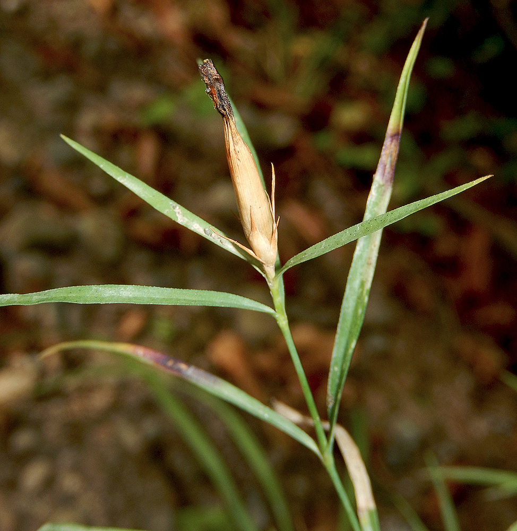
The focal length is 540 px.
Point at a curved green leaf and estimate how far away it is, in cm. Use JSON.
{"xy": [368, 248], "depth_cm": 9.0}
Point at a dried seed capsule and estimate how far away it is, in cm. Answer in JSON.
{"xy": [245, 178], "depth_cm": 7.6}
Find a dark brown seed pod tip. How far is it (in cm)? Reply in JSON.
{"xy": [216, 88], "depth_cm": 7.8}
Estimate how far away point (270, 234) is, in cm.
7.9
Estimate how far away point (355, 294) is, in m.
0.091
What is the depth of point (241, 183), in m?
0.076
